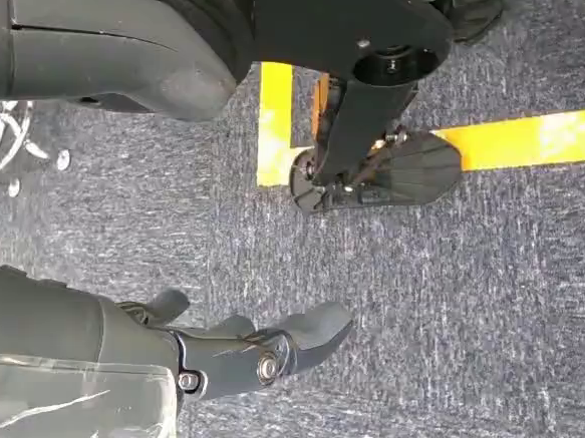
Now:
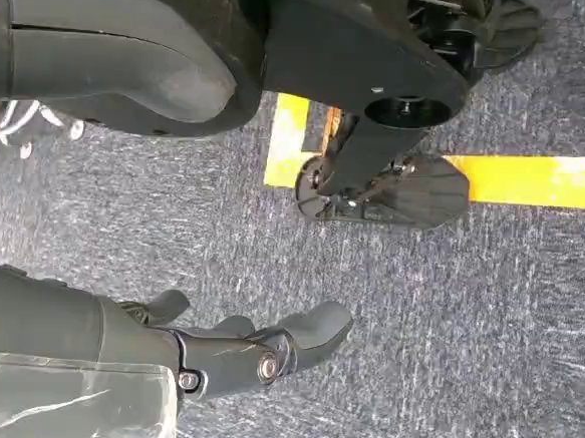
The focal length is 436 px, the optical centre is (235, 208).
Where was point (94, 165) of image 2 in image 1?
[85, 193]
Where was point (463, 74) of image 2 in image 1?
[445, 15]
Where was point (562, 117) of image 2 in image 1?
[540, 77]
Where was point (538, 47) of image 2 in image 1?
[505, 15]
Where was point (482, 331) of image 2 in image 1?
[495, 297]
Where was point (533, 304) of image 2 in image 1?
[542, 262]
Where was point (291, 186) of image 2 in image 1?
[285, 184]
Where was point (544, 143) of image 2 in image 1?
[526, 105]
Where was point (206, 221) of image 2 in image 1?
[204, 230]
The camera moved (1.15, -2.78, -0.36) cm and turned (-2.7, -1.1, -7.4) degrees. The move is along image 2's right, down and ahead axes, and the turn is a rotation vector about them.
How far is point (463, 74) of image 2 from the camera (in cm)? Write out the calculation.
Match in image 1: (445, 15)
Lens distortion: small
Without the rotation = (445, 15) rotated by (2.7, 1.1, 7.4) degrees = (485, 18)
Parallax in y = 18 - 74 = -56 px
Pixels from centre = 18 - 208 = -190 px
Depth = (focal length * move down - pixels from centre * move ahead) / parallax = (436 * (-2.78) - (-190) * (-0.36)) / (-56) = (-1212.08 - 68.4) / (-56) = -1280.48 / (-56) = 22.9 cm
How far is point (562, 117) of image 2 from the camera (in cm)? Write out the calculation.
Match in image 1: (540, 77)
Lens distortion: small
Without the rotation = (540, 77) rotated by (2.7, 1.1, 7.4) degrees = (573, 95)
Parallax in y = 95 - 117 = -22 px
Pixels from centre = 95 - 208 = -113 px
Depth = (focal length * move down - pixels from centre * move ahead) / parallax = (436 * (-2.78) - (-113) * (-0.36)) / (-22) = (-1212.08 - 40.68) / (-22) = -1252.76 / (-22) = 56.9 cm
